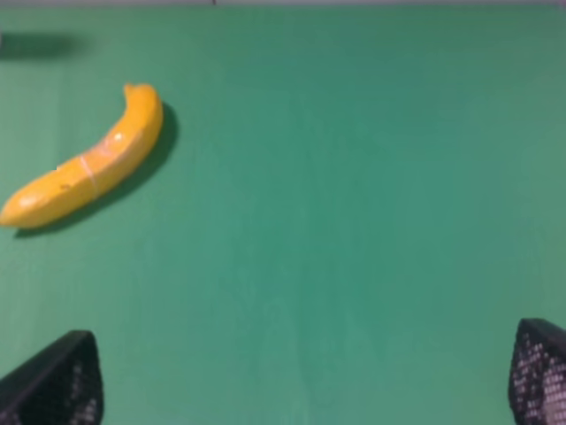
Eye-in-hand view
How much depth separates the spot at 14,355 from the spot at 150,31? I'd say 26.2 cm.
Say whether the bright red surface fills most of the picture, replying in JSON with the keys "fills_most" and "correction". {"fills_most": true, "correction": "The surface is green, not red."}
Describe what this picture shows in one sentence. A yellow-orange banana, possibly a toy, lies at the left of a plain green surface, with dark speckled gripper fingers at the two bottom corners.
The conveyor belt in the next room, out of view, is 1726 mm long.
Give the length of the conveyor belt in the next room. 1726 mm
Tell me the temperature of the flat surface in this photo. I can't tell the surface's temperature from a photo.
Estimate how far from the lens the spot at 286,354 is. Depth: 39.5 cm.
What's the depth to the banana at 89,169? 46.4 cm, roughly.
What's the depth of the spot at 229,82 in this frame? About 59.3 cm from the camera.
